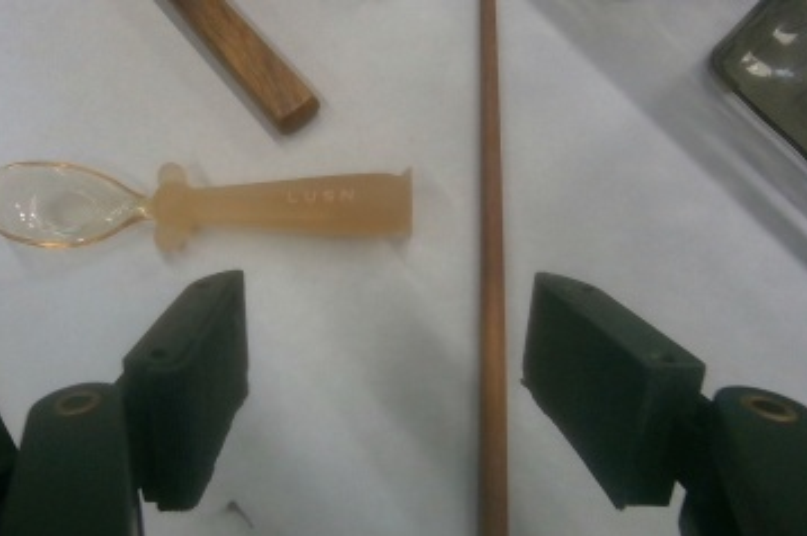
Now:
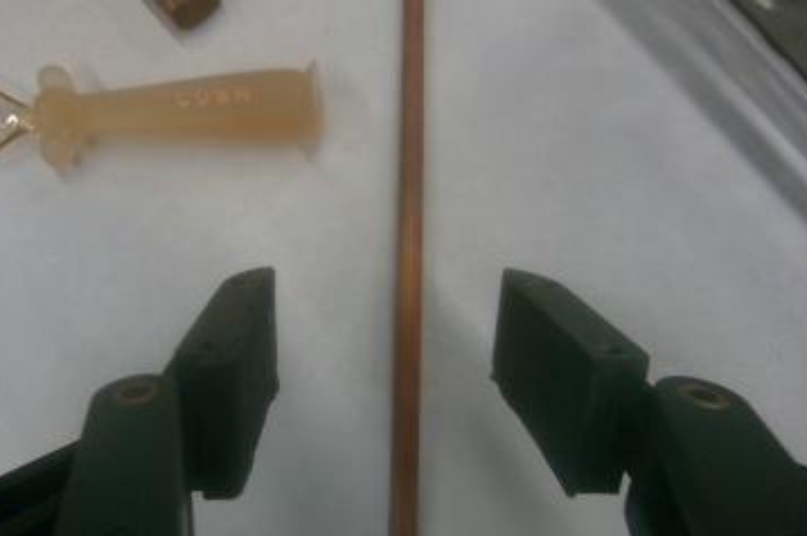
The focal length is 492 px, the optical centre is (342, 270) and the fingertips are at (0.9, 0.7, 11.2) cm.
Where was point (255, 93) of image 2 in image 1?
[358, 194]
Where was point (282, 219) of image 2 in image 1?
[371, 305]
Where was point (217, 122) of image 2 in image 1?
[314, 217]
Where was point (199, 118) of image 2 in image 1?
[298, 212]
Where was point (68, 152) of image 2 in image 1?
[177, 238]
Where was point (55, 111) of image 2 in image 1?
[170, 203]
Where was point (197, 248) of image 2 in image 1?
[289, 329]
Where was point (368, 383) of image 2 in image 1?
[455, 440]
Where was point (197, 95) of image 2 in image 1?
[304, 195]
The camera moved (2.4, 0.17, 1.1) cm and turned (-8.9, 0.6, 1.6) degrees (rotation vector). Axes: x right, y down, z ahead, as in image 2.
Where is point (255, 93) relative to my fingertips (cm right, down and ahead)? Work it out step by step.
Match in image 1: (358, 194)
Lens distortion: small
Corrected for the turn = (358, 194) rotated by (8.9, -0.6, -1.6) degrees = (350, 113)
Parallax in x = 350 - 255 = 95 px
Pixels from centre = 350 - 342 = 8 px
Depth = (focal length * move right - pixels from centre * move ahead) / parallax = (492 * 2.4 - 8 * 1.1) / 95 = (1180.8 - 8.8) / 95 = 1172 / 95 = 12.3 cm
Right of the camera = (x - centre x) * depth / focal length = (255 - 342) * 12.3 / 492 = -2.2 cm
Down from the camera = (y - centre y) * depth / focal length = (93 - 270) * 12.3 / 492 = -4.4 cm
From the fingertips = (right, down, depth) - fingertips = (-2.2, -4.4, 12.3) - (0.9, 0.7, 11.2) = (-3.1, -5.1, 1.1) cm
Between the fingers? no
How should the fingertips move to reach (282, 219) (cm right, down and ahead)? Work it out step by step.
Match in image 1: (371, 305)
Lens distortion: small
Corrected for the turn = (371, 305) rotated by (8.9, -0.6, -1.6) degrees = (366, 228)
Parallax in x = 366 - 282 = 84 px
Pixels from centre = 366 - 342 = 24 px
Depth = (focal length * move right - pixels from centre * move ahead) / parallax = (492 * 2.4 - 24 * 1.1) / 84 = (1180.8 - 26.4) / 84 = 1154.4 / 84 = 13.7 cm
Right of the camera = (x - centre x) * depth / focal length = (282 - 342) * 13.7 / 492 = -1.7 cm
Down from the camera = (y - centre y) * depth / focal length = (219 - 270) * 13.7 / 492 = -1.4 cm
From the fingertips = (right, down, depth) - fingertips = (-1.7, -1.4, 13.7) - (0.9, 0.7, 11.2) = (-2.6, -2.1, 2.5) cm
Between the fingers? no
